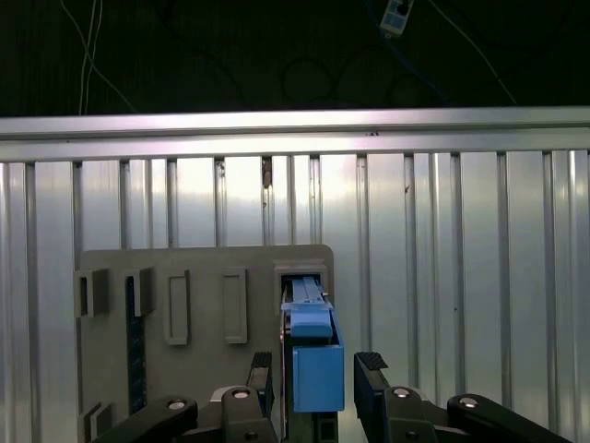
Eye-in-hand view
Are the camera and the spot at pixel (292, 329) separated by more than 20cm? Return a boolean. false
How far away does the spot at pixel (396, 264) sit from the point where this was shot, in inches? Its depth is about 12.1in.
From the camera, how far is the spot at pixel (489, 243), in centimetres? The depth is 30.9cm.
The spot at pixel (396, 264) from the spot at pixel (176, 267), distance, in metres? Close to 0.182m.
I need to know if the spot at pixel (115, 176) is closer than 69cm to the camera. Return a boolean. true
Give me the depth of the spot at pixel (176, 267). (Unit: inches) About 11.6in.
